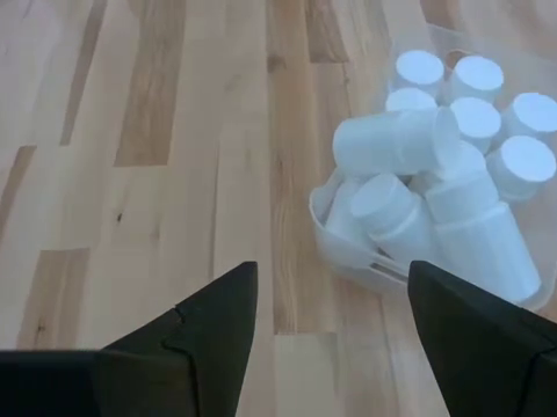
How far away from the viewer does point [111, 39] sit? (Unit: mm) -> About 404 millimetres.
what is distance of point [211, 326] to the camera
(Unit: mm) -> About 68 millimetres.
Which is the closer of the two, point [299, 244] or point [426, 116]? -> Point [426, 116].
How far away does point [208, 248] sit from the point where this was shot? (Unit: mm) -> About 292 millimetres.
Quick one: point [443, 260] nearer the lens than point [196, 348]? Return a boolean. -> False
